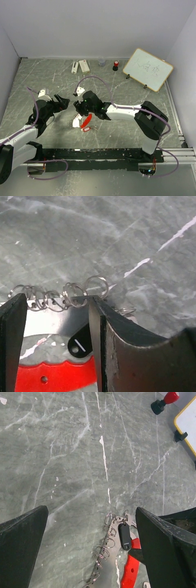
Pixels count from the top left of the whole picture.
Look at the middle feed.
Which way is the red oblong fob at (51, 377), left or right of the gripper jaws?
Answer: Left, judging by the image.
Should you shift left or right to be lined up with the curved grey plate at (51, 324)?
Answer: left
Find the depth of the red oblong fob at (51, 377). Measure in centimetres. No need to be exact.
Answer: That's 20 centimeters.
